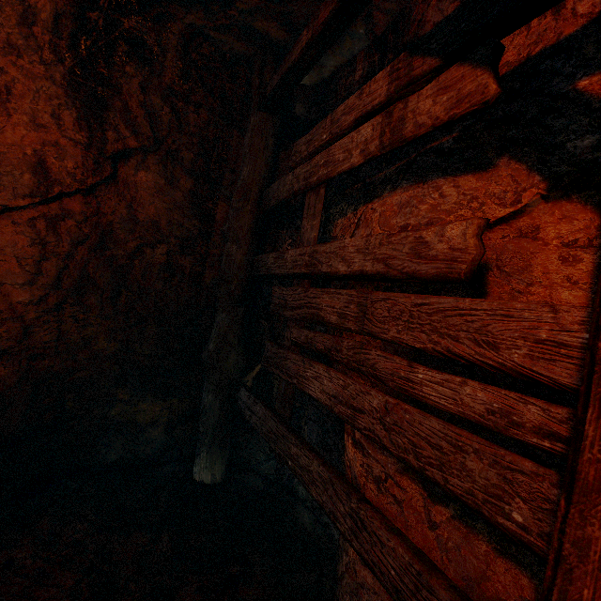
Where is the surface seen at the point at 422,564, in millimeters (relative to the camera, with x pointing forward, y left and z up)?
(1150, -466, -1012)

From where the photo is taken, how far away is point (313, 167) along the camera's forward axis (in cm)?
231

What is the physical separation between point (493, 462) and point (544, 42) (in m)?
1.90

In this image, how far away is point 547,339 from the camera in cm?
91

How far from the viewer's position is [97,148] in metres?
2.75

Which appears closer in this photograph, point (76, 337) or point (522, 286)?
point (522, 286)

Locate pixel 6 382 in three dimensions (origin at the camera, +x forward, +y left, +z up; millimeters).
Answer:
(2398, 2350, -656)

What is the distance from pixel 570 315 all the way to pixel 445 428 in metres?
0.57

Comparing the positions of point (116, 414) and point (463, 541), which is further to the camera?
point (116, 414)

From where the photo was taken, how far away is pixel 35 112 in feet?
7.95

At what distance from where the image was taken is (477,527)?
125cm

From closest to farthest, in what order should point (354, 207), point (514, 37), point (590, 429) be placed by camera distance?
1. point (590, 429)
2. point (514, 37)
3. point (354, 207)

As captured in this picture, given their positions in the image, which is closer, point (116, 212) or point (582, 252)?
point (582, 252)

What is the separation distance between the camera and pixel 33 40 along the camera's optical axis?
240 cm

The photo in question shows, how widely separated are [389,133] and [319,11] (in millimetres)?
1303

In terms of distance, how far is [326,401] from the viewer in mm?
1809

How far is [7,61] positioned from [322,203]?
105 inches

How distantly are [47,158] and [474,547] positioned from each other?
3.74 meters

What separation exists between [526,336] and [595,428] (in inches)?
14.6

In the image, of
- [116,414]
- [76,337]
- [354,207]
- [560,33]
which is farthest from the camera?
[116,414]

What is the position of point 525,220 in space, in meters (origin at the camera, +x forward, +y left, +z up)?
(1.32, -0.99, 0.35)

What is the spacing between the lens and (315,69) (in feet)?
11.0

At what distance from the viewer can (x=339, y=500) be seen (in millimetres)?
1574
